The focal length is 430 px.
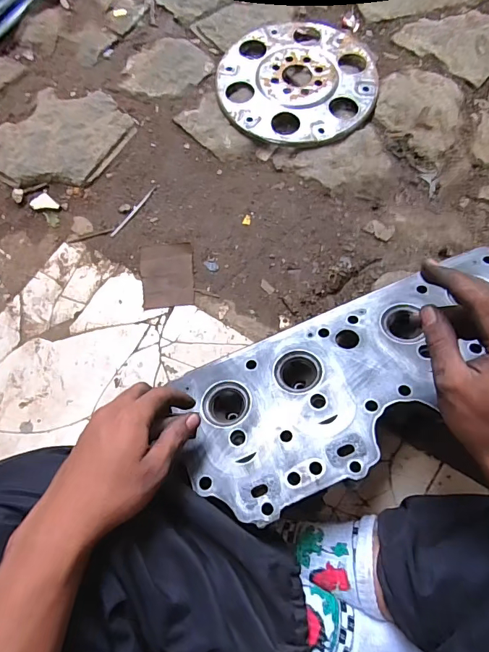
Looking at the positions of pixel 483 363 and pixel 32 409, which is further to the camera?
pixel 32 409

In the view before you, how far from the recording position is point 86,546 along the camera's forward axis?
11.62 inches

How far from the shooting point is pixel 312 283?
61.7cm

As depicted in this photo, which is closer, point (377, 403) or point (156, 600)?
point (156, 600)

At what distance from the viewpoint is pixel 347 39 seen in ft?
2.36

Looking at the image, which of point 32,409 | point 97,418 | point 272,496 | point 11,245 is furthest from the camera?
point 11,245

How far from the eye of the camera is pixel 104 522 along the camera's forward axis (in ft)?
0.99

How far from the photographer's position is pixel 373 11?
2.497ft

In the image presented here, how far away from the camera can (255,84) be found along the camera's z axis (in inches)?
27.43

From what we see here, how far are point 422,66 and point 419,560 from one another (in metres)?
0.75

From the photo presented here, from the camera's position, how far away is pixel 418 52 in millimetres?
738

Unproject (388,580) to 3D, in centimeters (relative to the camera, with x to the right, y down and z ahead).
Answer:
(12.9, 22.9, 38.2)

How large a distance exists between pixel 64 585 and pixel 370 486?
1.230 ft

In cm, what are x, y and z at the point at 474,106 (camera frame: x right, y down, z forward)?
(38.0, -36.3, 70.4)

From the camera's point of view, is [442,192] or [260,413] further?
[442,192]

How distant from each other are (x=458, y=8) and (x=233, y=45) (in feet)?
1.36

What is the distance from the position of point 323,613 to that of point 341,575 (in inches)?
1.42

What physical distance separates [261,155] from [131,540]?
572 millimetres

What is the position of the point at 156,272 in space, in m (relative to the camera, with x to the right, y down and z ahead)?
(-0.128, -0.078, 0.622)

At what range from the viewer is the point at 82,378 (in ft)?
1.88

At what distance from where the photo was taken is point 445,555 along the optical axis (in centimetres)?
37.3

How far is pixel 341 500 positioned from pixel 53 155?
65.1 cm

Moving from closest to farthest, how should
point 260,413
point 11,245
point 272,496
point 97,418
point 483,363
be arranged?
point 483,363 < point 97,418 < point 272,496 < point 260,413 < point 11,245
